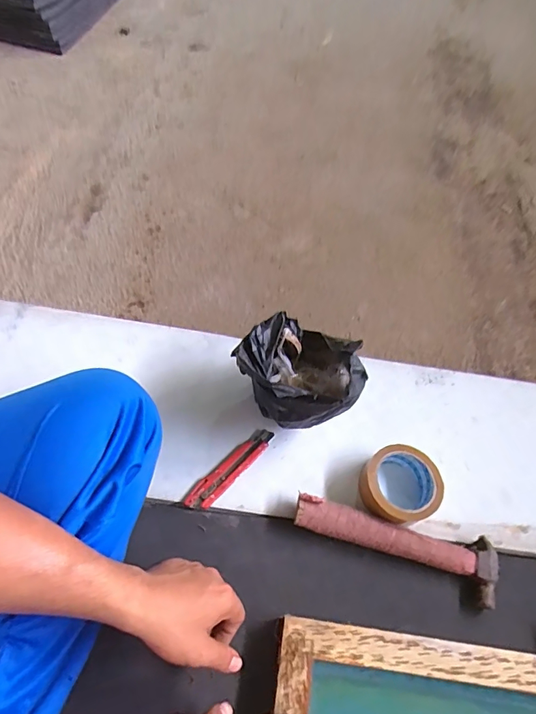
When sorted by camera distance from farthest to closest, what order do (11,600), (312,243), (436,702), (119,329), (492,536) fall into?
(312,243) → (119,329) → (492,536) → (436,702) → (11,600)

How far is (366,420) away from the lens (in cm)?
63.8

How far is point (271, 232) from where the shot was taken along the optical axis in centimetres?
81.9

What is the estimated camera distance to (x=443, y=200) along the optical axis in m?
0.896

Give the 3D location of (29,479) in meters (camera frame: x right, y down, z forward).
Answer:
(-0.223, 0.115, 0.395)

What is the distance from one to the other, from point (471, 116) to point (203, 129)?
26.52 inches

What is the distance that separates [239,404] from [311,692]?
1.153ft

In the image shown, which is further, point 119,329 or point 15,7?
point 15,7

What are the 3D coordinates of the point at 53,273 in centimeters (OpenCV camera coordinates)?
(-38.4, -15.0, 75.5)

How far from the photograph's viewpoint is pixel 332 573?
1.714 ft

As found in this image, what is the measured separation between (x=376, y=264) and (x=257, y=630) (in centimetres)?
61.8

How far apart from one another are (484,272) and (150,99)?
2.854 ft

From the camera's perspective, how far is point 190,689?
1.494ft

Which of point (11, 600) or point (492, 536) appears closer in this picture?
point (11, 600)

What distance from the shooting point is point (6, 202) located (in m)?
0.806

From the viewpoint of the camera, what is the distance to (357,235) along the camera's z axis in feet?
2.736

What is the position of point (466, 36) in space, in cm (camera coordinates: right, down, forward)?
(58.3, -94.2, 123.6)

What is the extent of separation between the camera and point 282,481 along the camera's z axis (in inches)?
22.97

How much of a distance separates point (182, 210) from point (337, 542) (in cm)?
66.5

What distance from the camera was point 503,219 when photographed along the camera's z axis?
89.7 centimetres

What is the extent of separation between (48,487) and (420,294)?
2.168ft

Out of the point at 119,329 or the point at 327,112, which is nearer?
the point at 119,329

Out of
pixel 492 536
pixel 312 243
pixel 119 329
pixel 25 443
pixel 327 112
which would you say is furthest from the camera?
pixel 327 112
